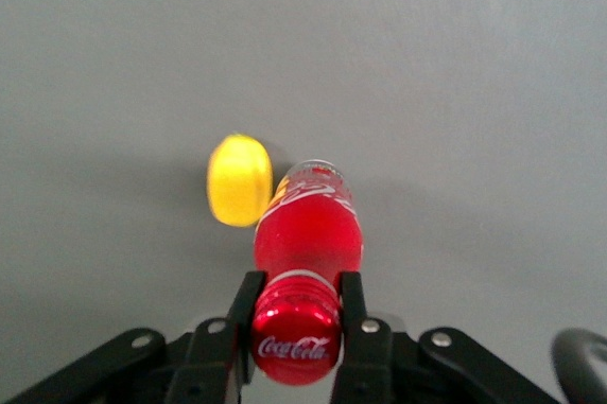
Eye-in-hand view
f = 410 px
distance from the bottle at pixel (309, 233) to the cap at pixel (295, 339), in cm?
5.0 centimeters
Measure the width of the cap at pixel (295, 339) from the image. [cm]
2.4 centimeters
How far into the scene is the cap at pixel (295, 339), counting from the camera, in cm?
10.7 centimeters
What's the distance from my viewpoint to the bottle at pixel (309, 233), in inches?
6.0 inches
